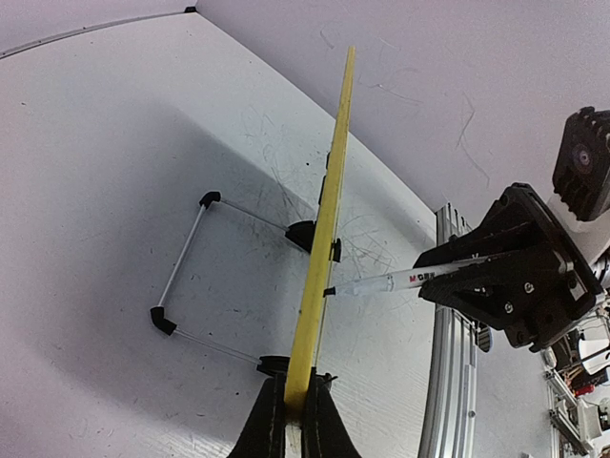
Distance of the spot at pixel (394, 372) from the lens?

approx. 14.1 inches

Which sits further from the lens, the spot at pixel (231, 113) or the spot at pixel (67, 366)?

the spot at pixel (231, 113)

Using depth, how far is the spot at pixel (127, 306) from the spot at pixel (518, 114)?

approx. 28.2 inches

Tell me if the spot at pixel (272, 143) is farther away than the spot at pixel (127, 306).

yep

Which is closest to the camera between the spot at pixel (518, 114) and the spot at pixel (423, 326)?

the spot at pixel (423, 326)

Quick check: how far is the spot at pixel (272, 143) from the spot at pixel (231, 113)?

approx. 3.0 inches

